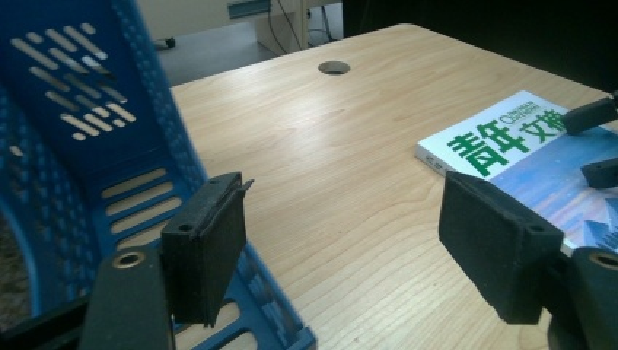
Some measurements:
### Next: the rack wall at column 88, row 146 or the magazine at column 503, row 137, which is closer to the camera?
The rack wall

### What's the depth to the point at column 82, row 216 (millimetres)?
Approximately 237 millimetres

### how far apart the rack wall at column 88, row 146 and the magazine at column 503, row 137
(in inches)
Approximately 15 inches

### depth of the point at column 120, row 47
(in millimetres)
Approximately 241 millimetres

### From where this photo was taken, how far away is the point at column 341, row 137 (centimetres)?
Approximately 35 centimetres

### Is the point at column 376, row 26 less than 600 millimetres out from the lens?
No

